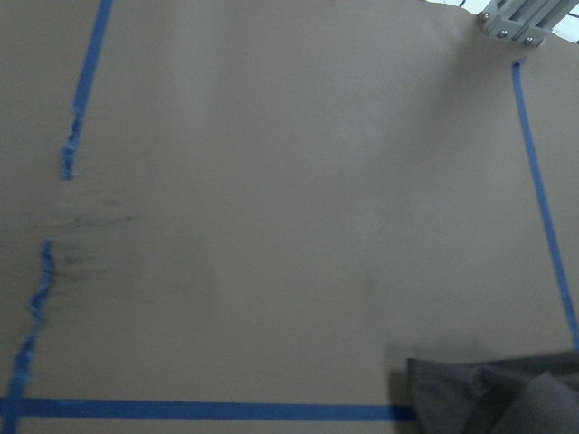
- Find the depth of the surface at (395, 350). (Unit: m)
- 0.305 meters
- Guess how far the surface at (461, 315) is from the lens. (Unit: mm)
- 321 millimeters
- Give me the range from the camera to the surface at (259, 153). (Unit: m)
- 0.343 meters
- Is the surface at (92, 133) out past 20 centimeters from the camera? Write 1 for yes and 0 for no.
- 1
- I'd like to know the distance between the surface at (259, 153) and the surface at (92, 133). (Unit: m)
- 0.129 meters
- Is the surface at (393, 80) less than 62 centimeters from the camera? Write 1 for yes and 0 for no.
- 1
